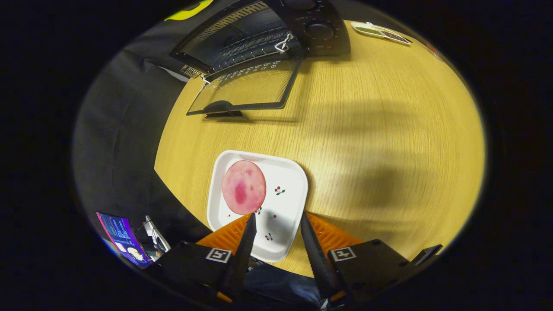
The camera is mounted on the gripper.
the surface at x=293, y=96 depth from viewpoint: 188 millimeters.
the surface at x=380, y=246 depth from viewpoint: 56 millimeters.
the surface at x=348, y=132 depth from viewpoint: 147 millimeters.
the surface at x=361, y=166 depth from viewpoint: 135 millimeters.
